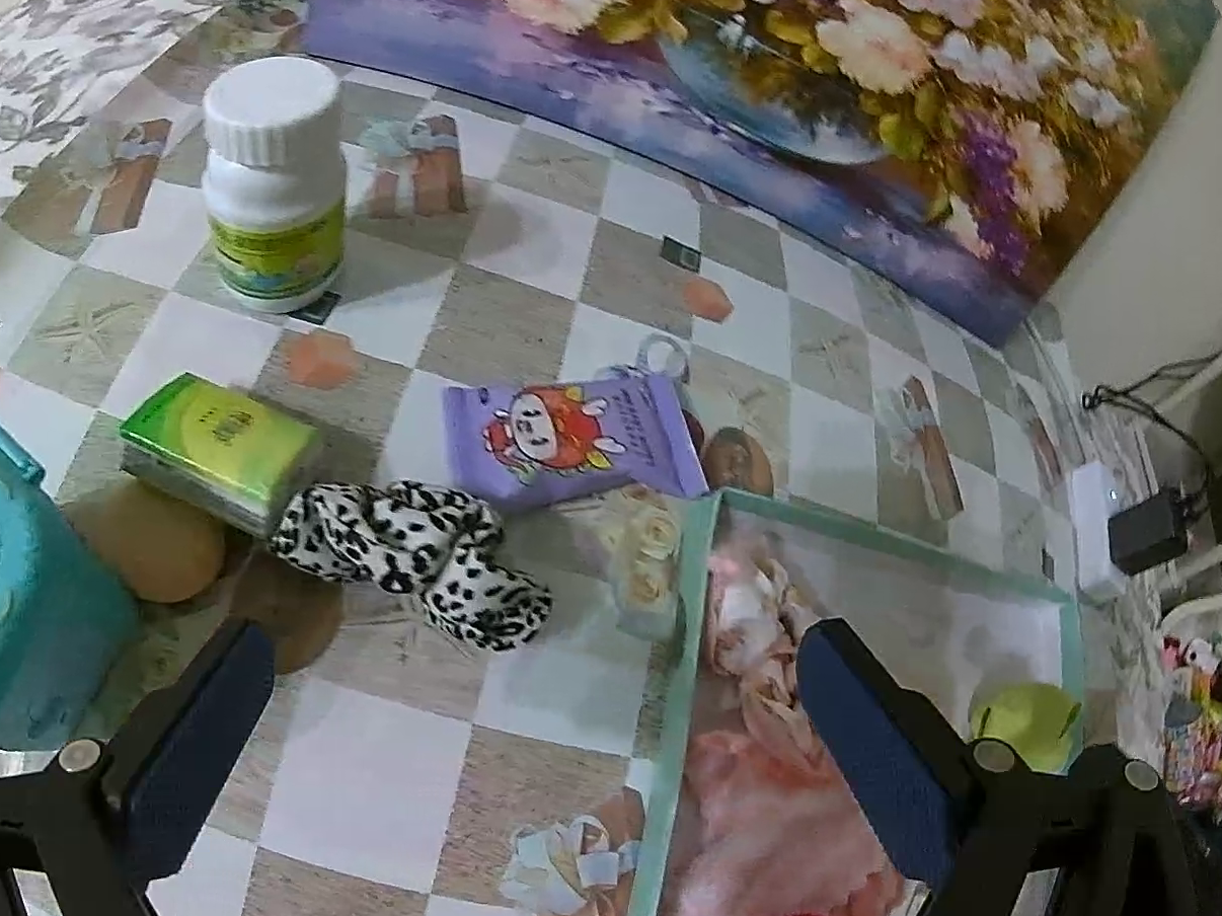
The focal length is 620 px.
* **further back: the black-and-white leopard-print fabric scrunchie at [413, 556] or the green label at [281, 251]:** the green label
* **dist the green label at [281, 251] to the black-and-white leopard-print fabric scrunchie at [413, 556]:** 13.1cm
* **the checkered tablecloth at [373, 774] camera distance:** 18.8cm
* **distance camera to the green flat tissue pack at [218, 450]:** 18.6cm
